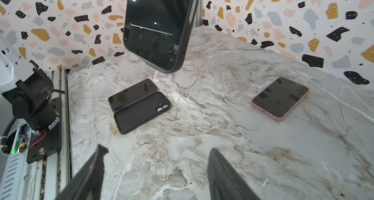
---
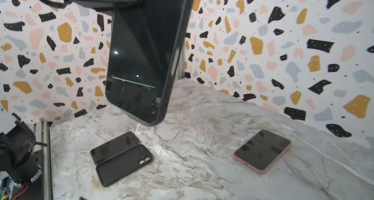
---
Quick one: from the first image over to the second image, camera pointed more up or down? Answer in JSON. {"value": "up"}
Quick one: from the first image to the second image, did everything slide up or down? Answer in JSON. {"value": "down"}
